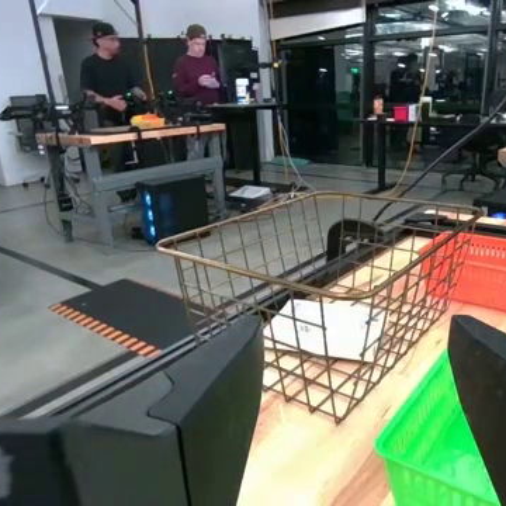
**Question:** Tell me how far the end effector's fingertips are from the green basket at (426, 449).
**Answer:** 0.242 m

